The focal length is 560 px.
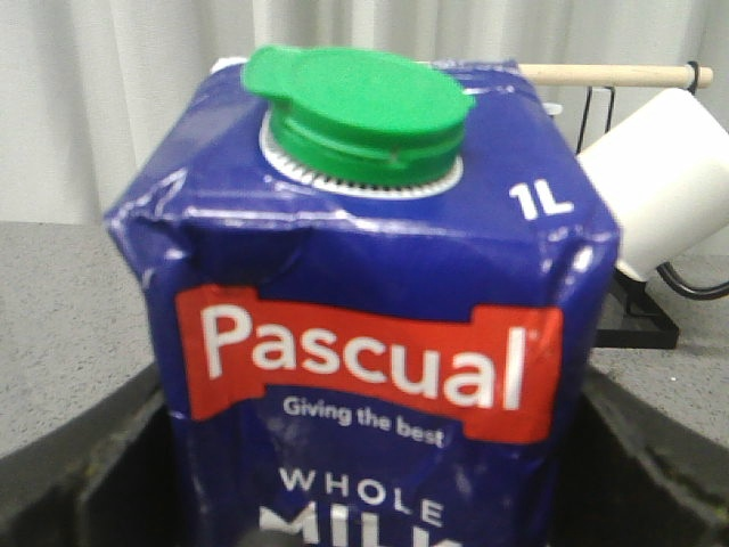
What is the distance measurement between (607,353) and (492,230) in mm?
354

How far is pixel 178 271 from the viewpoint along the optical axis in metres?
0.068

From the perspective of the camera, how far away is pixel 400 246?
0.065m

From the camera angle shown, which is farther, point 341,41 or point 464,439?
point 341,41

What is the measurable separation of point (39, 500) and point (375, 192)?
0.051 meters

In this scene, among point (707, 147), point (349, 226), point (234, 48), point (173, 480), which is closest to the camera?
point (349, 226)

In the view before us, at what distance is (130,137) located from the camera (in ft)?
1.744

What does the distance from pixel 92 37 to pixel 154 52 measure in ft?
0.201

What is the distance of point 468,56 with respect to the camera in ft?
1.684

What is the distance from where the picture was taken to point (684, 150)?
303mm

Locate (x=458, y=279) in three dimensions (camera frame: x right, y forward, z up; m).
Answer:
(0.011, 0.066, -0.004)

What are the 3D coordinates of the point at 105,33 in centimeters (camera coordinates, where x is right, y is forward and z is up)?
(-22.8, 49.4, 18.8)

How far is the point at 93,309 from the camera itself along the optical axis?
42.7 cm

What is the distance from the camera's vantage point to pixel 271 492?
8.5 cm

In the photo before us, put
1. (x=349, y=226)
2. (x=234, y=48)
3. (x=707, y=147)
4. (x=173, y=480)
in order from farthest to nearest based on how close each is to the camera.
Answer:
(x=234, y=48) → (x=707, y=147) → (x=173, y=480) → (x=349, y=226)

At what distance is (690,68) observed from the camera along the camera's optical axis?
0.359 meters

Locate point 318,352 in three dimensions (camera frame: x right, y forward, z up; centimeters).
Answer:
(-0.6, 7.3, -1.4)

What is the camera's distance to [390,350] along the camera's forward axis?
2.81 inches

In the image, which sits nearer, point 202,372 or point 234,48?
point 202,372

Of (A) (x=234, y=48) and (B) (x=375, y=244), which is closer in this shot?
(B) (x=375, y=244)

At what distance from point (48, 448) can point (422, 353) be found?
1.88 inches

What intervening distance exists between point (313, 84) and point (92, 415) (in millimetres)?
55
